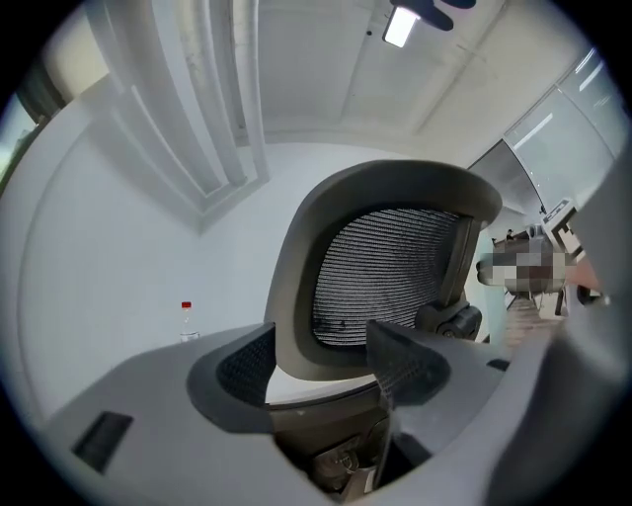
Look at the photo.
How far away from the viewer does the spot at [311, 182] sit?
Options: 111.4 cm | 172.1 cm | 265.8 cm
111.4 cm
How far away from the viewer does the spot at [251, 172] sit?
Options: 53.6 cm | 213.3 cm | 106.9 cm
106.9 cm
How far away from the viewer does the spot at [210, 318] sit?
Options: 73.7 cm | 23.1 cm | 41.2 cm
73.7 cm
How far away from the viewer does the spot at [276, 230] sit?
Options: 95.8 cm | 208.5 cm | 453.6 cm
95.8 cm
